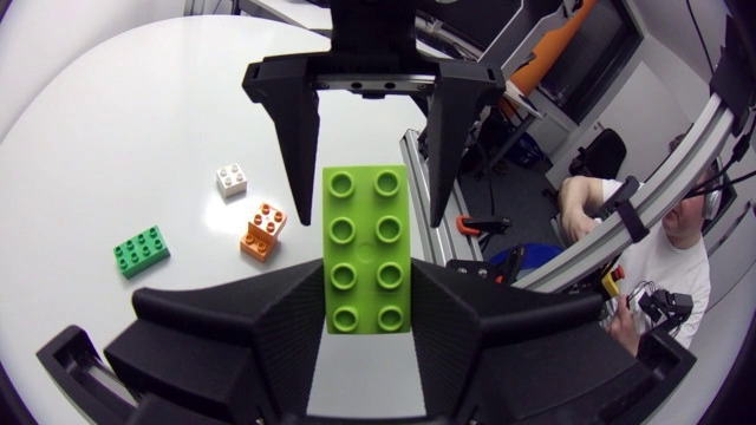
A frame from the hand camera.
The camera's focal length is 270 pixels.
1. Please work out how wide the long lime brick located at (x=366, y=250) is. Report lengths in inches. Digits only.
1.2
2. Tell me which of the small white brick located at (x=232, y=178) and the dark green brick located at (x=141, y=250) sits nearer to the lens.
dark green brick
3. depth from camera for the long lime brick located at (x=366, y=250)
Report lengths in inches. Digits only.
3.8
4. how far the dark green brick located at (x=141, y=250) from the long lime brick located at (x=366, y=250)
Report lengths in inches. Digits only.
10.0
